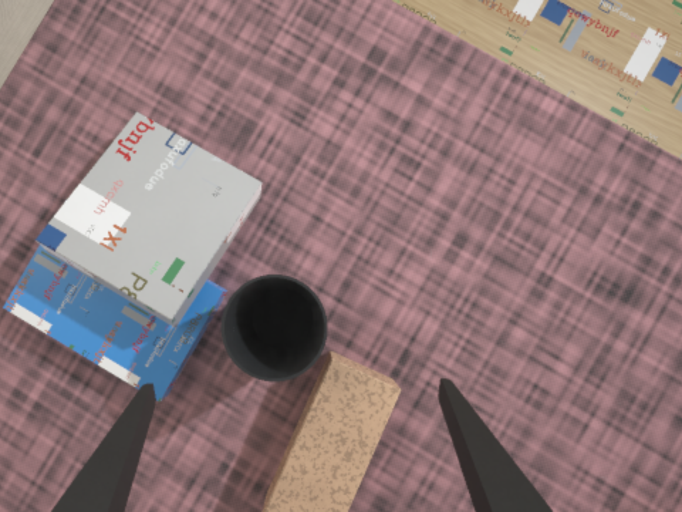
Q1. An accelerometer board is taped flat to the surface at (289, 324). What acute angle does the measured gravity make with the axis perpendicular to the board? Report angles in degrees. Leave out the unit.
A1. 0

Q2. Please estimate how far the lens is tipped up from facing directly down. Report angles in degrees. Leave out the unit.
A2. 4

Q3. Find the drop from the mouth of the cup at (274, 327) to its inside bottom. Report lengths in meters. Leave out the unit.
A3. 0.06

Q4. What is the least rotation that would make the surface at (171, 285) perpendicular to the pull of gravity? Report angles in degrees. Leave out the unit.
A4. 17

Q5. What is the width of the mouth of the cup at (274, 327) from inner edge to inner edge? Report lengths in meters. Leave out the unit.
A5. 0.04

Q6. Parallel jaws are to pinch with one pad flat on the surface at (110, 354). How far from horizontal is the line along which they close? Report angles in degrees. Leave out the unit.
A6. 90

